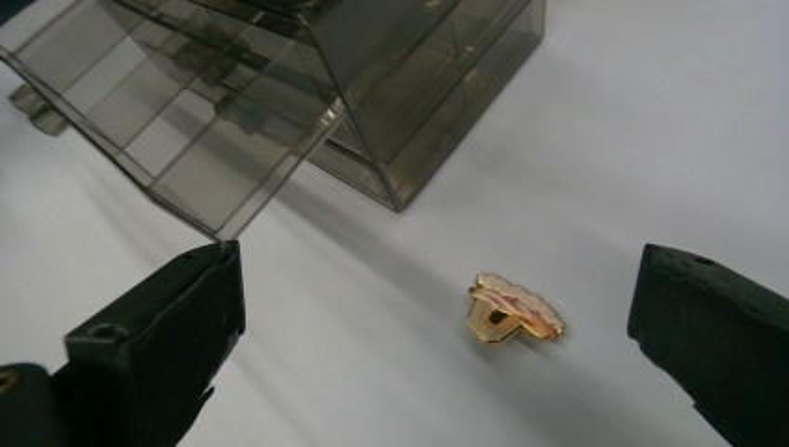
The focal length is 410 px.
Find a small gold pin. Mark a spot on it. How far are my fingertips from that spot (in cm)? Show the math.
Where the fingertips would meet: pixel (425, 246), depth ≈ 11.2 cm
Small gold pin: pixel (508, 311), depth ≈ 15.2 cm
Forward = object depth − fingertip depth = 15.2 − 11.2 = 4.0 cm
Right of the fingertips ≈ 3.5 cm
Down from the fingertips ≈ 2.7 cm
Total distance = √(forward² + right² + down²) = √(4.0² + 3.5² + 2.7²) = 6.0 cm
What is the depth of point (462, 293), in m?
0.17
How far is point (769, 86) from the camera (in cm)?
17.8
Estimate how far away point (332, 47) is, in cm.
11.7
